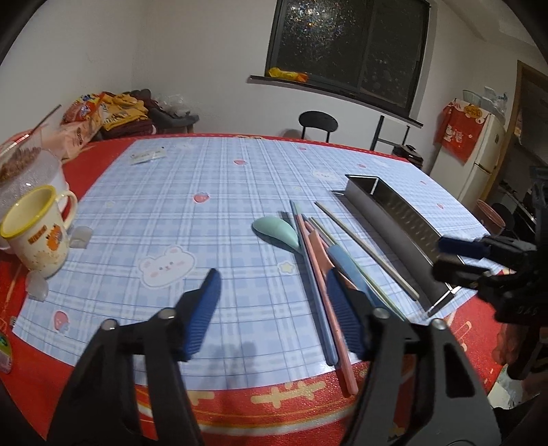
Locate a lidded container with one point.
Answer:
[27,172]

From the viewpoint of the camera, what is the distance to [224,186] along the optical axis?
14.05 inches

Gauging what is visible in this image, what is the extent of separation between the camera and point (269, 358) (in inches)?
5.98

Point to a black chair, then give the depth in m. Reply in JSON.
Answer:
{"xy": [318, 125], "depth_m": 1.176}

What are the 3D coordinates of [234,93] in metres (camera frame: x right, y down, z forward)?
(-0.244, -0.777, 1.113)

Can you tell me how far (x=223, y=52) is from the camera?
936mm

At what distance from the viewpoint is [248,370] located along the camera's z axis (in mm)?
140

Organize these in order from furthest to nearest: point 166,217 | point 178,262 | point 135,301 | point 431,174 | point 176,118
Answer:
point 431,174 > point 176,118 > point 166,217 > point 178,262 > point 135,301

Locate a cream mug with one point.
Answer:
[36, 233]

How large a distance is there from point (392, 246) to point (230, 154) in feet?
1.28

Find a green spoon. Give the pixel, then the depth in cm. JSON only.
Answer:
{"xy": [279, 233], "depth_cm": 25.9}

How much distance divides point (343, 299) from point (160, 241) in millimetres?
226

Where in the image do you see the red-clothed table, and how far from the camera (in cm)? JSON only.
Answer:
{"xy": [274, 401], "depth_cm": 12.0}

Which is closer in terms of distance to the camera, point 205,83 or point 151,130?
point 151,130

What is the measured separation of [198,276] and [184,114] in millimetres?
1000

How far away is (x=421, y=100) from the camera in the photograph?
1.34 m

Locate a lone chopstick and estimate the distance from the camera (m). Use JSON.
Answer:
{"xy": [368, 249], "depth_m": 0.278}

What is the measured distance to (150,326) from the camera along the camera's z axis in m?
0.06

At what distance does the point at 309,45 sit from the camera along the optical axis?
107.0cm

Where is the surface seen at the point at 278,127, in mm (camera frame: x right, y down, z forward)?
(30, -616, 1320)

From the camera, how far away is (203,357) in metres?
0.14

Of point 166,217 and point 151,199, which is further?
point 151,199

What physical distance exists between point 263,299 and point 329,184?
0.30m
